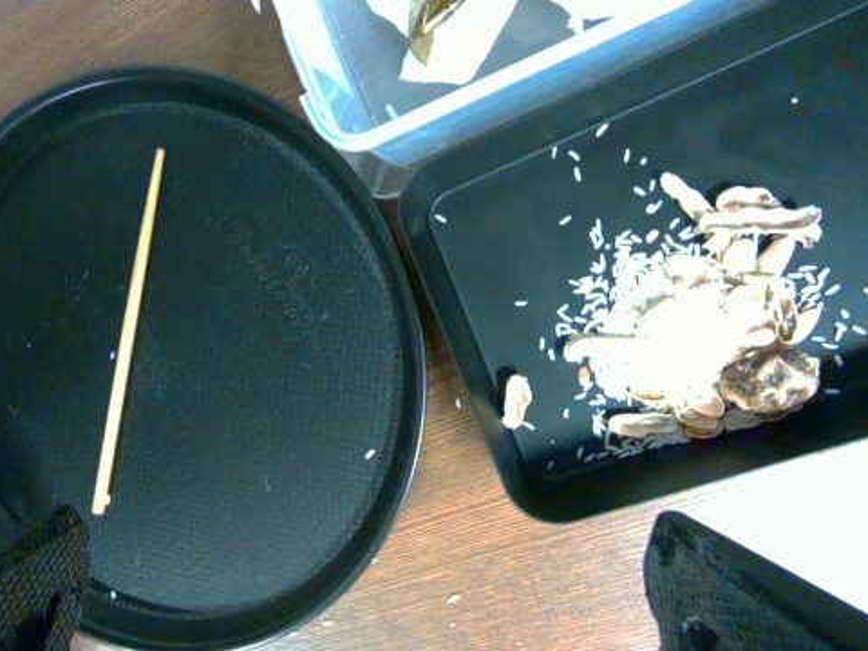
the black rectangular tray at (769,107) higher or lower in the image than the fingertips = higher
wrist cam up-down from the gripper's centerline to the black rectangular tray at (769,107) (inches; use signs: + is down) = -2.0
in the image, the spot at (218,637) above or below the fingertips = below
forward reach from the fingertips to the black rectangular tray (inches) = 9.1
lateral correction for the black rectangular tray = right
